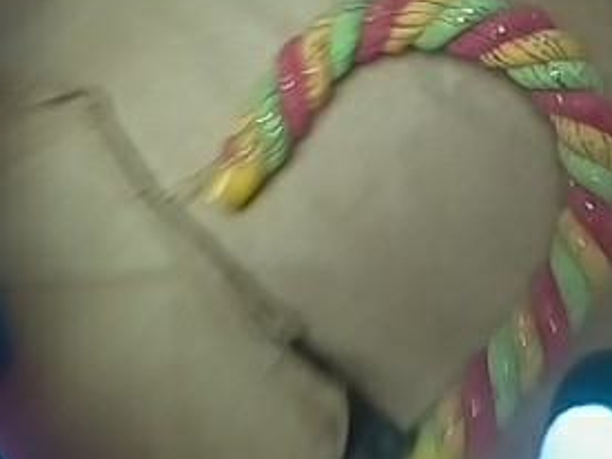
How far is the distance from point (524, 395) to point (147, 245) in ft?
0.366

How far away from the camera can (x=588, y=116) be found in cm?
18.8

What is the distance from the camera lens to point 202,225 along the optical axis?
0.208 metres

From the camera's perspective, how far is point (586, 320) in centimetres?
20.2

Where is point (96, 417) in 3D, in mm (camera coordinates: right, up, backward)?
(-61, -55, -213)

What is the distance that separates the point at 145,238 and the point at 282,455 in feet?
0.238

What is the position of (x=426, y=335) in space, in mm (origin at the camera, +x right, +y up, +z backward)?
(34, -30, -211)

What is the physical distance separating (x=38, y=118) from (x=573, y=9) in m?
0.156

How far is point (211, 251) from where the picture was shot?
209mm

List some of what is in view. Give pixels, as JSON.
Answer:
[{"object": "multicolored rope", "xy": [593, 222]}]

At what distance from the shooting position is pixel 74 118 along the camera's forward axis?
20.6 centimetres

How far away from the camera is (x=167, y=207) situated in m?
0.208

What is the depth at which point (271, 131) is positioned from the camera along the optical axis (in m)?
0.194

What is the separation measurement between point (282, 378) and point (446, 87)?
0.092m

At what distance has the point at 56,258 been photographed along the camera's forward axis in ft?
0.687
